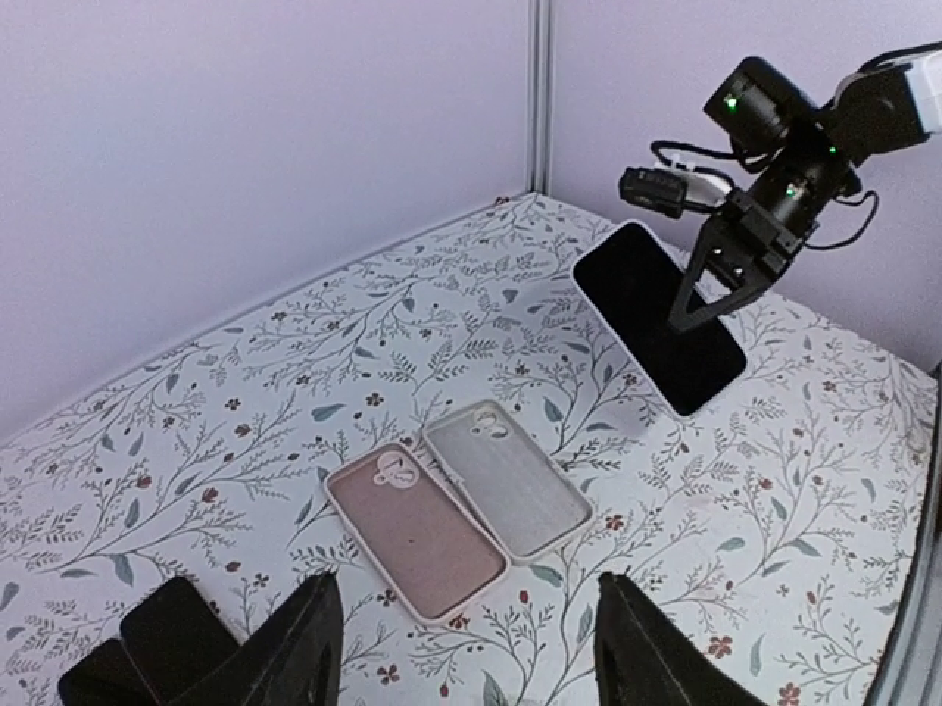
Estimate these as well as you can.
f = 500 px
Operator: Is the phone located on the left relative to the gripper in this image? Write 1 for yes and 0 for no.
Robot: 0
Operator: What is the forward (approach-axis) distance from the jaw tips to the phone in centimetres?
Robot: 27.3 cm
